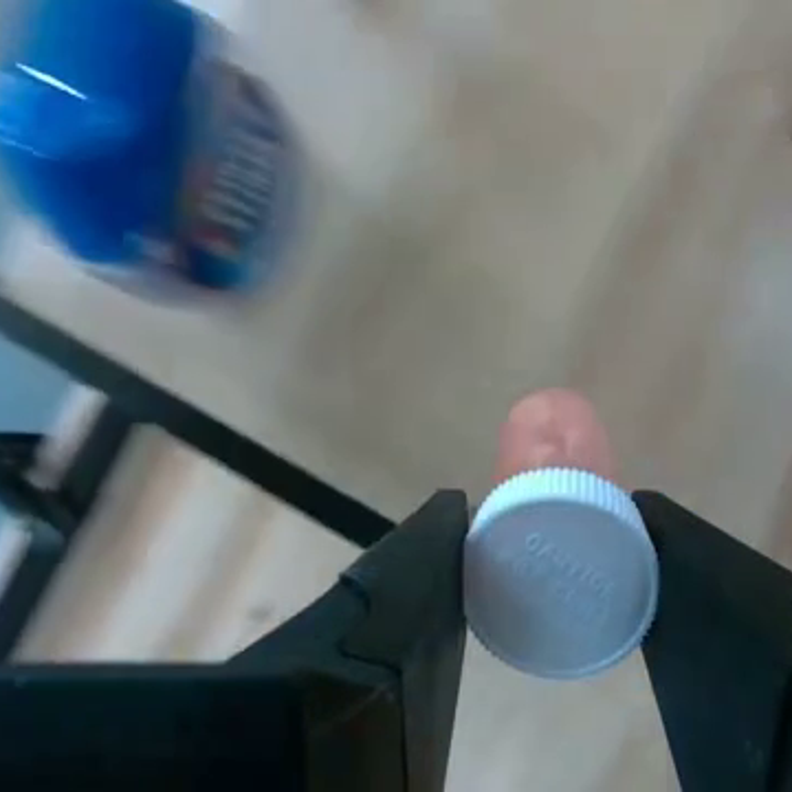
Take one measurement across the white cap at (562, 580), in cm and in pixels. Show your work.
True span ~ 2.8 cm
Edges: (562, 467), (562, 678)
Span in pixels = 678 - 467 = 211 px
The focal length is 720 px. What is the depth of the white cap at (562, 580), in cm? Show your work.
Depth = focal length * true span / span in pixels = 720 * 2.8 / 211 = 9.6 cm
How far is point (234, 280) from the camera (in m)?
0.205
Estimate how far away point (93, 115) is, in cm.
15.3
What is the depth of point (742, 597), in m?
0.071
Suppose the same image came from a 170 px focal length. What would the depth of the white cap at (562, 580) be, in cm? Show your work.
Depth = focal length * true span / span in pixels = 170 * 2.8 / 211 = 2.3 cm
